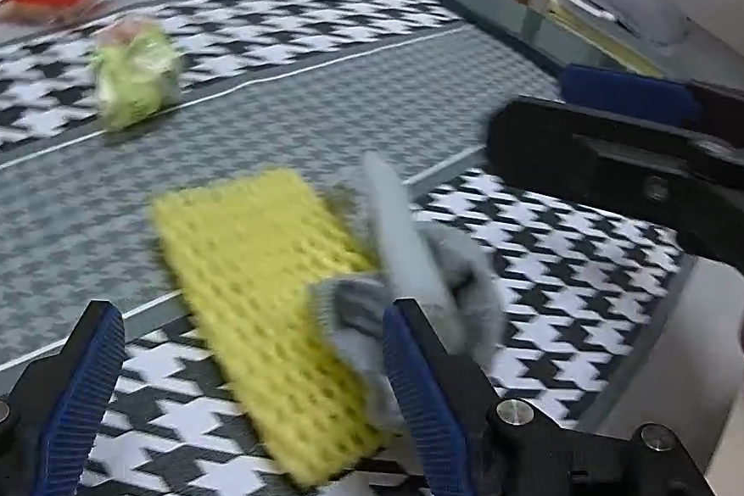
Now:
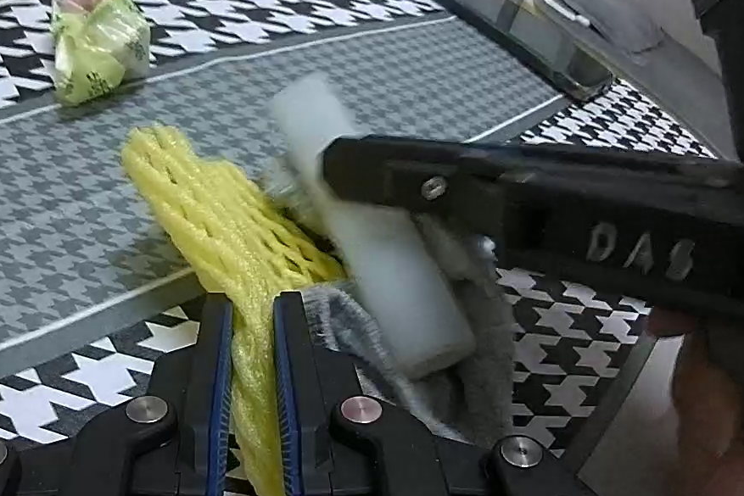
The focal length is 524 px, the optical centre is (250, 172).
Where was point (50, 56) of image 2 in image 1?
[93, 87]
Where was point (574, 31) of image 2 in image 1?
[601, 28]
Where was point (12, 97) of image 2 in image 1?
[60, 126]
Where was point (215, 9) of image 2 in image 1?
[242, 35]
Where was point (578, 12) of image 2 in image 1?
[603, 8]
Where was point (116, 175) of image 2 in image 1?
[161, 190]
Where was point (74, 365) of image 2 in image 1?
[128, 355]
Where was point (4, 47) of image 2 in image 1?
[49, 81]
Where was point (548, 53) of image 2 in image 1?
[564, 55]
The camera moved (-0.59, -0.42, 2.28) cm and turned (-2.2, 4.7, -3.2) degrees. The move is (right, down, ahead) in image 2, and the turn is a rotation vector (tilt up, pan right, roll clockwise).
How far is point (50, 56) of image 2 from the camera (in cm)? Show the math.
In image 1: (93, 87)
Lens distortion: too large to triangulate
Estimated depth ≈ 24.9 cm
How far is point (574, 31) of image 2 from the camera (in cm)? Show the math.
In image 1: (601, 28)
Lens distortion: too large to triangulate
Estimated depth ≈ 119.9 cm
